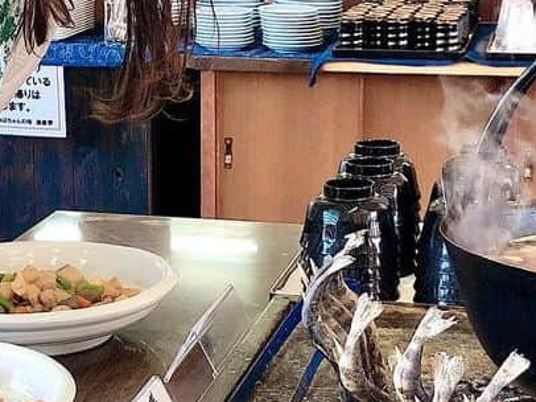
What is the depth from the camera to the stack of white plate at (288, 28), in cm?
458.6
